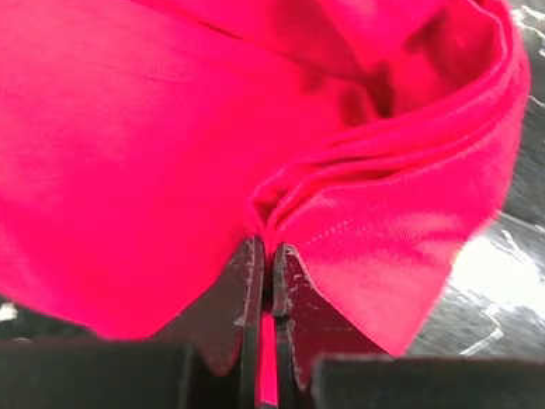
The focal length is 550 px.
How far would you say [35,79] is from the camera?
21.1 cm

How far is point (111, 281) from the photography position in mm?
197

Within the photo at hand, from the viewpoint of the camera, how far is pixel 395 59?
0.19 metres

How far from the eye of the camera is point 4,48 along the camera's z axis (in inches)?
8.37

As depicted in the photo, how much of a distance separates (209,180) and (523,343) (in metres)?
0.13

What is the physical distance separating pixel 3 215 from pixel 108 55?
7.2cm

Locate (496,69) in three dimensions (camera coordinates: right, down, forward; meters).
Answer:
(0.070, -0.042, 0.168)

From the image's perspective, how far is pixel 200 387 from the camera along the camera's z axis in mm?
40

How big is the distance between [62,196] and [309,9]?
0.12 metres

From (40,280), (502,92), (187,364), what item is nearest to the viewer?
(187,364)

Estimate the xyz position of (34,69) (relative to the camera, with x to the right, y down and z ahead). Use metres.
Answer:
(-0.092, -0.052, 0.211)

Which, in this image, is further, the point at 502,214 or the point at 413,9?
the point at 502,214

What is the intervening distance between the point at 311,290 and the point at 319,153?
6.4 cm

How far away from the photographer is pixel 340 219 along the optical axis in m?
0.16

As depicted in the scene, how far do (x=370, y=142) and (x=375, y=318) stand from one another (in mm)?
58

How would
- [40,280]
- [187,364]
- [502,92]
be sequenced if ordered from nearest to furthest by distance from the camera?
[187,364]
[502,92]
[40,280]

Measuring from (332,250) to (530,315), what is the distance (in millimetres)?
86

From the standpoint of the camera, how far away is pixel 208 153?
202 millimetres

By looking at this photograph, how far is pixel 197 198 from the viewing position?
0.657 ft

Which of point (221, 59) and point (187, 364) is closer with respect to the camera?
point (187, 364)

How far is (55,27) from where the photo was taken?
212 millimetres

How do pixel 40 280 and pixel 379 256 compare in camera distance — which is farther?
pixel 40 280

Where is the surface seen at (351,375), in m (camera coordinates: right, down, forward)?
(0.005, 0.010, 0.034)
